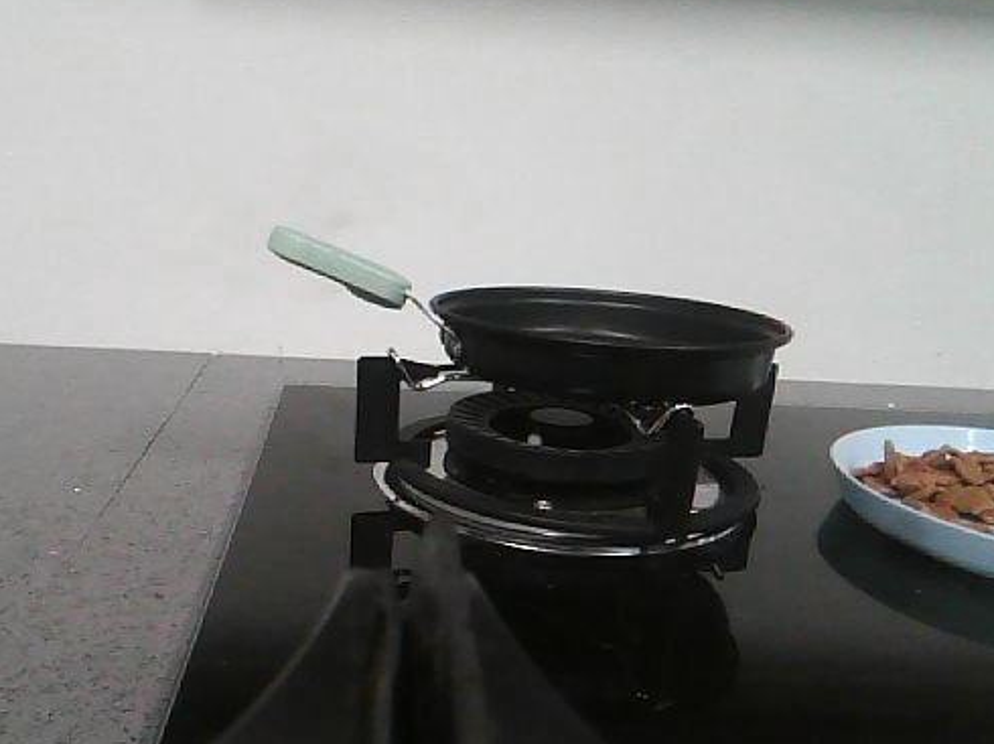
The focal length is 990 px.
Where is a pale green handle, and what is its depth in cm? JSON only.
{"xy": [374, 282], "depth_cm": 42.3}
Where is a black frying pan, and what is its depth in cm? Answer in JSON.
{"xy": [623, 347], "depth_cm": 38.6}
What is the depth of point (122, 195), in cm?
69.8
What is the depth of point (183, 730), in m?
0.281
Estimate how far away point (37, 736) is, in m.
0.280
